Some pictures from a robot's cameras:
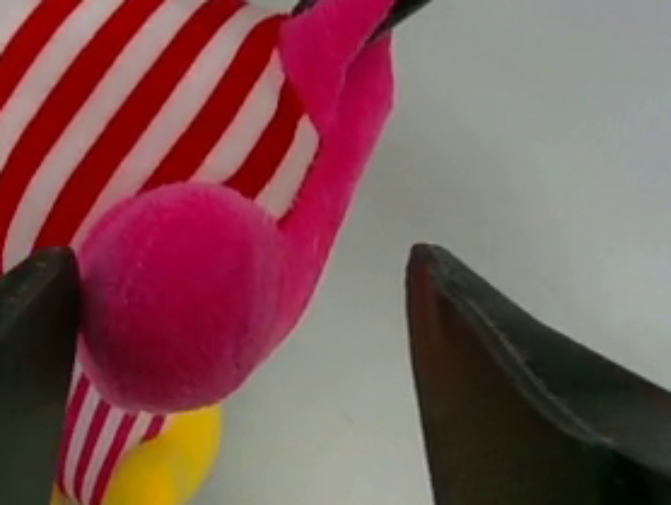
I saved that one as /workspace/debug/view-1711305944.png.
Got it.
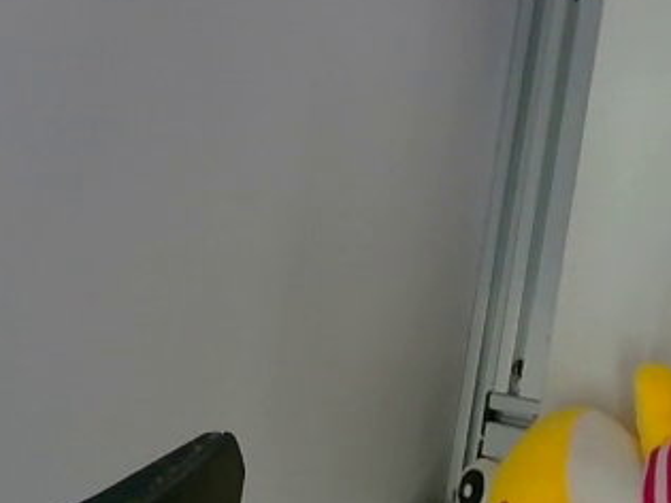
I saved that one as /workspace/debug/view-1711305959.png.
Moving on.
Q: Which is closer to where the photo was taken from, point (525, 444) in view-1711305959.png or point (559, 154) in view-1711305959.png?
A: point (525, 444) in view-1711305959.png
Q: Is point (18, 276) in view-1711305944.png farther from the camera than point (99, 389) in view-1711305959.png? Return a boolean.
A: False
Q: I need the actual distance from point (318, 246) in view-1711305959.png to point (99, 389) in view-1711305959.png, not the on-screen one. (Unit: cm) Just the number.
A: 14.0
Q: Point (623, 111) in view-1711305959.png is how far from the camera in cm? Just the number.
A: 46.7
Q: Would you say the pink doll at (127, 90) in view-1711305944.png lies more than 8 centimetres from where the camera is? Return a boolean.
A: True
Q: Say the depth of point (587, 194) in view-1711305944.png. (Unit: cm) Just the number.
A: 61.5
